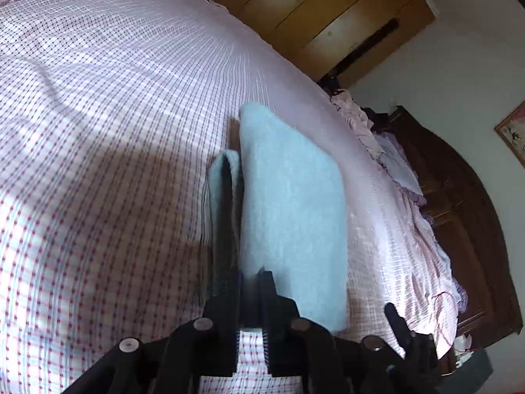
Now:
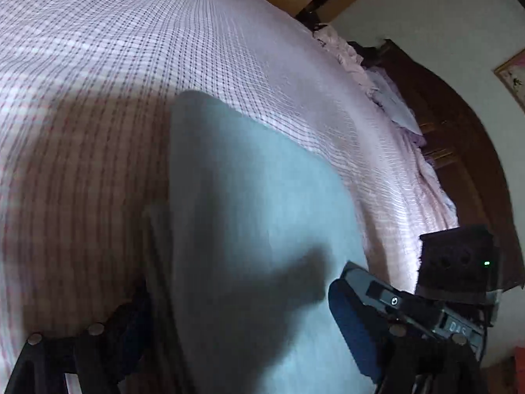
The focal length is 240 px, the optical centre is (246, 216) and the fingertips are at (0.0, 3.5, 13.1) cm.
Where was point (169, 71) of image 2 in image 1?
[219, 113]
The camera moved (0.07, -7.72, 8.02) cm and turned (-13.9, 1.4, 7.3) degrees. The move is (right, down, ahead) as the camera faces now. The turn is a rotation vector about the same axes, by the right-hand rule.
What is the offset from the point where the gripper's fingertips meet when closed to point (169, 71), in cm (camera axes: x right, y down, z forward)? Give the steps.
Match in image 1: (219, 113)
Lens distortion: too large to triangulate
Depth by eye: about 17.6 cm
Right of the camera: about -6.8 cm
Down from the camera: about -12.8 cm
Offset = (right, down, depth) - fingertips = (-6.8, -12.8, 17.6) - (0.0, 3.5, 13.1) = (-6.8, -16.3, 4.5) cm
Would the fingertips close on that exact spot? no
